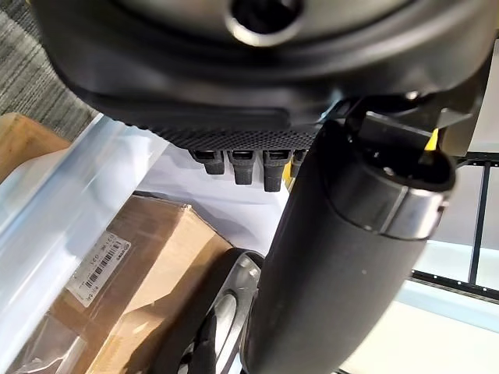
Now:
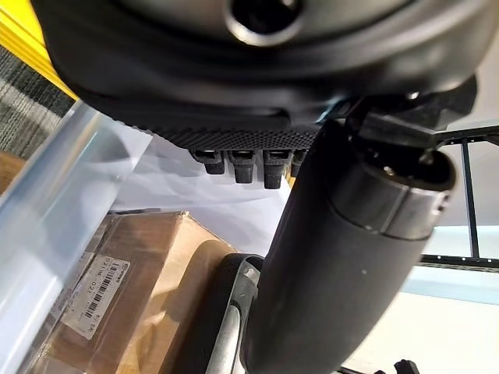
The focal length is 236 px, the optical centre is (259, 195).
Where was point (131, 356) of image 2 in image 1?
[121, 329]
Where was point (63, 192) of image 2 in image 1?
[76, 198]
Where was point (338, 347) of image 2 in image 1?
on the gripper
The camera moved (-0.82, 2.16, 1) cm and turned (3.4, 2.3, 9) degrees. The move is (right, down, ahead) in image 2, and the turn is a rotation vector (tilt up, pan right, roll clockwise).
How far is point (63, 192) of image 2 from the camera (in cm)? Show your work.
Same point in image 1: (76, 198)
Lens distortion: small
Corrected for the turn = (76, 198) rotated by (-3.4, -2.3, -9) degrees = (63, 243)
Shift in y = 243 - 192 = 51 px
Pixels from centre = 243 - 195 = 48 px
Depth = (focal length * move down - pixels from centre * move ahead) / shift = (236 * 2.16 - 48 * 1) / 51 = (509.76 - 48) / 51 = 461.76 / 51 = 9.1 cm
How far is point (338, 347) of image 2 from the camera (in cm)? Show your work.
Same point in image 1: it moves with the camera, so can't triangulate
Estimated depth: about 6.8 cm
